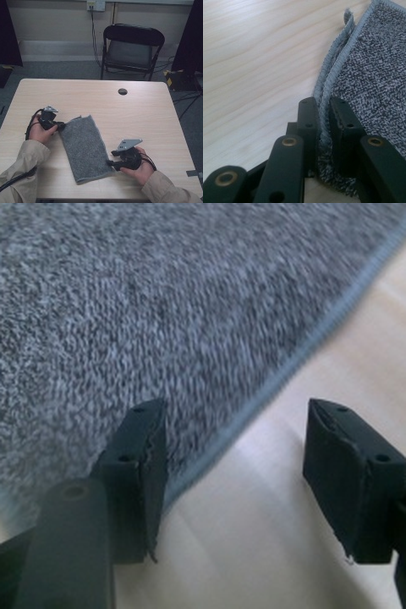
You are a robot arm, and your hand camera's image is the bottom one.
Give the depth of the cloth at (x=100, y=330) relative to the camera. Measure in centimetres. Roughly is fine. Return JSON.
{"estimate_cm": 12}
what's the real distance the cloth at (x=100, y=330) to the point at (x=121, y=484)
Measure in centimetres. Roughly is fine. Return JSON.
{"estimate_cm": 7}
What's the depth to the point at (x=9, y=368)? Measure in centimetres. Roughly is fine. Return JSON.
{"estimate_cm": 12}
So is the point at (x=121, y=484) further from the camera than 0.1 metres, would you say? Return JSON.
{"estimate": false}
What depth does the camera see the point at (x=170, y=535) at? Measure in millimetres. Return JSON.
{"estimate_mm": 105}
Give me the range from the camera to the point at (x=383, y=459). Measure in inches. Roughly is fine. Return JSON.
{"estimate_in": 3}
